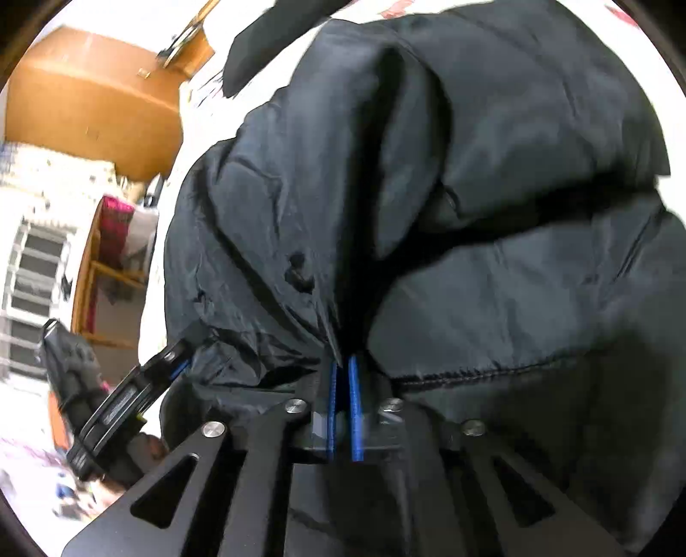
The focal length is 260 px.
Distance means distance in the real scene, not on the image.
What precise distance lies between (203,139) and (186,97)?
2.429 feet

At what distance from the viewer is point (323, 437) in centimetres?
6.2

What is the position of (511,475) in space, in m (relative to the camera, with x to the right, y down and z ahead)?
(0.042, 0.046, 0.042)

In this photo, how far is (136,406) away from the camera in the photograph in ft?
0.377

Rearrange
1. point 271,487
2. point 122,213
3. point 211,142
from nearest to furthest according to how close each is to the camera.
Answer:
point 271,487, point 211,142, point 122,213

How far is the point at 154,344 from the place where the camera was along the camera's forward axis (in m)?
0.511

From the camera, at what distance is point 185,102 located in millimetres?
974

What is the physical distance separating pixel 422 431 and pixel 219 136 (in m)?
0.717

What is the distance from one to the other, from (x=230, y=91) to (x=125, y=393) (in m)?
0.827

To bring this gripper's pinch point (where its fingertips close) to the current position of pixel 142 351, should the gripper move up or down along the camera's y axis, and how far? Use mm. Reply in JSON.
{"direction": "down", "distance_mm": 159}

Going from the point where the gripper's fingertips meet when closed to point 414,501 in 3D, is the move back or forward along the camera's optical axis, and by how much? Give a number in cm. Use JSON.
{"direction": "back", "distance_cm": 8.9}

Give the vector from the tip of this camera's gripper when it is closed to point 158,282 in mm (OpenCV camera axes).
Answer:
(-490, -49, 455)

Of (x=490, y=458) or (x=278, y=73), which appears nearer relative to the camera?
(x=490, y=458)

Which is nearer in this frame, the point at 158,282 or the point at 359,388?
the point at 359,388

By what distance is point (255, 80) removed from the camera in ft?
1.680

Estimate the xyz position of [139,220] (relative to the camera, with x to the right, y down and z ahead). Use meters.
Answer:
(-0.892, -0.297, 0.887)

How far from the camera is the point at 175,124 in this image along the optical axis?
3.369ft

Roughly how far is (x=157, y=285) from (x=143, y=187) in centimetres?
113.0

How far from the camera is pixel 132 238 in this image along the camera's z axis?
984mm

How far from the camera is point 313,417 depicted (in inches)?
2.68

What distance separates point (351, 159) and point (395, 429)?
8.8cm

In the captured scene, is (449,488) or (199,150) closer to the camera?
(449,488)

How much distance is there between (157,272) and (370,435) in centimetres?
77.8

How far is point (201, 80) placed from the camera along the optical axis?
888 mm

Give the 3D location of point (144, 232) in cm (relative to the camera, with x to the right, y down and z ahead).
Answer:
(-93.5, -26.5, 98.2)

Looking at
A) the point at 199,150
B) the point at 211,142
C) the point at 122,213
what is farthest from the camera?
the point at 122,213

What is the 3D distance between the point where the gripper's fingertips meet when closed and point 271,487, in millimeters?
88
